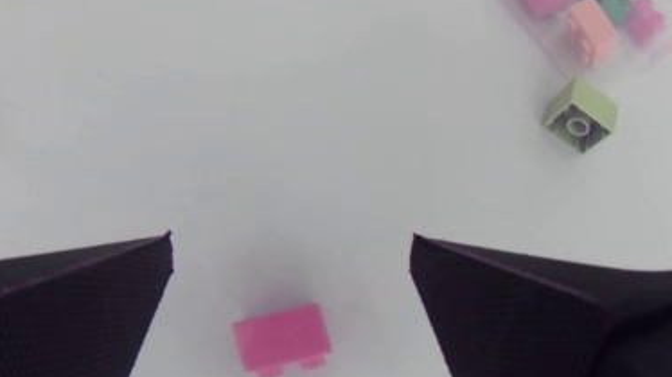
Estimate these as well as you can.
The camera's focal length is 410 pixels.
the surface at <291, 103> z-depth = 19.6 centimetres
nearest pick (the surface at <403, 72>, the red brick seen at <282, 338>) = the red brick seen at <282, 338>
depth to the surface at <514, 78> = 21.4 centimetres
